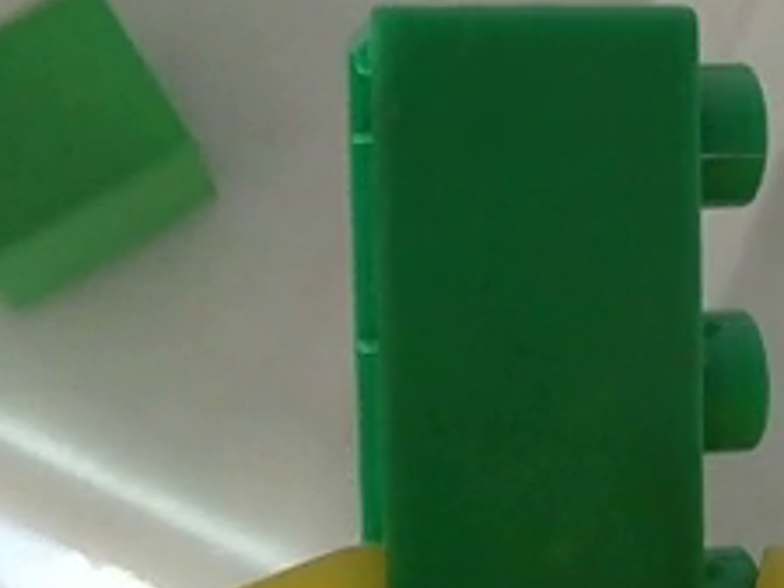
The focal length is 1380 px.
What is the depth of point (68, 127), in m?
0.205
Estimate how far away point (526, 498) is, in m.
0.075
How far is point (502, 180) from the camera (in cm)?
7.5
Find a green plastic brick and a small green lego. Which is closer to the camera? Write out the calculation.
Green plastic brick: at (547, 379), depth ≈ 7.5 cm
Small green lego: at (36, 152), depth ≈ 20.3 cm
Comparison: 7.5 < 20.3
Closer: green plastic brick
